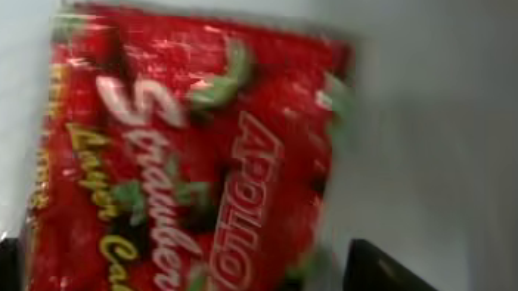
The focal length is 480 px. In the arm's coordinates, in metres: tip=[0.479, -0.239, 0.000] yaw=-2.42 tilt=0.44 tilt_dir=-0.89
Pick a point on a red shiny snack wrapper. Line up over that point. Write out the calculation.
Red shiny snack wrapper: at (191, 182)
Spot straight below the gripper: (187, 264)
Offset right in the picture ≈ 0.001 m
Offset up in the picture ≈ 0.016 m
Picture right, in the arm's axes = (cos(yaw), sin(yaw)) = (cos(-2.42), sin(-2.42)) = (-0.751, -0.661)
Picture up, in the arm's axes = (-sin(yaw), cos(yaw)) = (0.661, -0.751)
Move = offset right × picture right + offset up × picture up = 0.001 × (-0.751, -0.661) + 0.016 × (0.661, -0.751) = (0.010, -0.013) m
New position = tip + move = (0.479, -0.239) + (0.010, -0.013) = (0.489, -0.252) m
Distance to move = √(0.010² + (-0.013)²) = 0.016 m
Lined up before the move (within 0.02 m)? 0.016 < 0.02, so yes
